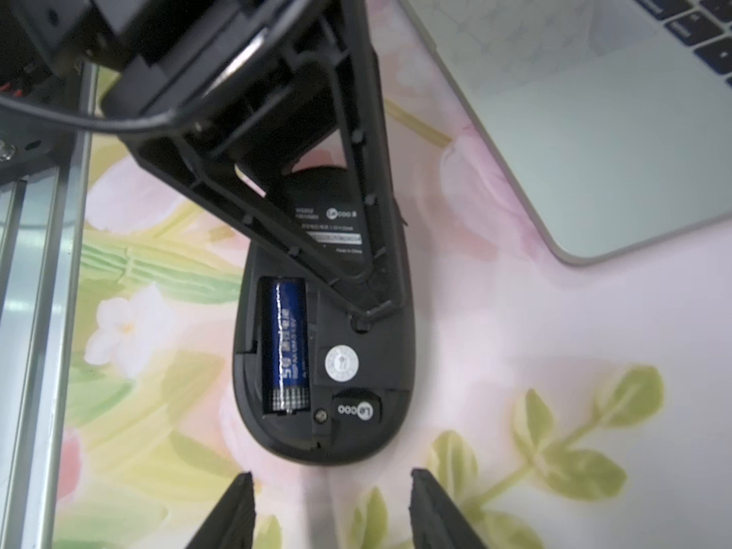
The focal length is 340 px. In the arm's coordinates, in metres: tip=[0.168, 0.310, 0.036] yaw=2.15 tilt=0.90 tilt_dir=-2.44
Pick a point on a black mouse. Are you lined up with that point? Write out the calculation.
Black mouse: pixel (321, 368)
Spot straight below the gripper: (343, 485)
Gap right in the image ≈ -0.003 m
Gap up in the image ≈ 0.032 m
Image right, in the arm's axes = (cos(yaw), sin(yaw)) = (cos(2.15), sin(2.15)) = (-0.547, 0.837)
Image up, in the arm's axes = (-sin(yaw), cos(yaw)) = (-0.837, -0.547)
Move = gap right × image right + gap up × image up = -0.003 × (-0.547, 0.837) + 0.032 × (-0.837, -0.547) = (-0.025, -0.020) m
Goal = tip + move = (0.168, 0.310) + (-0.025, -0.020) = (0.143, 0.290) m
Length of the move = √((-0.025)² + (-0.020)²) = 0.032 m
Lined up (within 0.02 m)? 0.032 ≥ 0.02, so no
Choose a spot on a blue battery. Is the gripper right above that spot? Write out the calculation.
Blue battery: pixel (290, 347)
Spot straight below the gripper: (343, 485)
Gap right in the image ≈ -0.013 m
Gap up in the image ≈ 0.038 m
Image right, in the arm's axes = (cos(yaw), sin(yaw)) = (cos(2.15), sin(2.15)) = (-0.547, 0.837)
Image up, in the arm's axes = (-sin(yaw), cos(yaw)) = (-0.837, -0.547)
Move = gap right × image right + gap up × image up = -0.013 × (-0.547, 0.837) + 0.038 × (-0.837, -0.547) = (-0.025, -0.032) m
Goal = tip + move = (0.168, 0.310) + (-0.025, -0.032) = (0.143, 0.278) m
Length of the move = √((-0.025)² + (-0.032)²) = 0.041 m
Lined up (within 0.02 m)? 0.041 ≥ 0.02, so no
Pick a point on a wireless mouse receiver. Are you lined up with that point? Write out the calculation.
Wireless mouse receiver: pixel (356, 409)
Spot straight below the gripper: (343, 485)
Gap right in the image ≈ 0.008 m
Gap up in the image ≈ 0.021 m
Image right, in the arm's axes = (cos(yaw), sin(yaw)) = (cos(2.15), sin(2.15)) = (-0.547, 0.837)
Image up, in the arm's axes = (-sin(yaw), cos(yaw)) = (-0.837, -0.547)
Move = gap right × image right + gap up × image up = 0.008 × (-0.547, 0.837) + 0.021 × (-0.837, -0.547) = (-0.022, -0.005) m
Goal = tip + move = (0.168, 0.310) + (-0.022, -0.005) = (0.146, 0.305) m
Length of the move = √((-0.022)² + (-0.005)²) = 0.023 m
Lined up (within 0.02 m)? 0.023 ≥ 0.02, so no
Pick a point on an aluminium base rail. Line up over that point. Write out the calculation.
Aluminium base rail: pixel (5, 368)
Spot straight below the gripper: (343, 485)
Gap right in the image ≈ -0.167 m
Gap up in the image ≈ 0.044 m
Image right, in the arm's axes = (cos(yaw), sin(yaw)) = (cos(2.15), sin(2.15)) = (-0.547, 0.837)
Image up, in the arm's axes = (-sin(yaw), cos(yaw)) = (-0.837, -0.547)
Move = gap right × image right + gap up × image up = -0.167 × (-0.547, 0.837) + 0.044 × (-0.837, -0.547) = (0.055, -0.164) m
Goal = tip + move = (0.168, 0.310) + (0.055, -0.164) = (0.223, 0.146) m
Length of the move = √(0.055² + (-0.164)²) = 0.173 m
Lined up to begin with (within 0.02 m)? 0.173 ≥ 0.02, so no
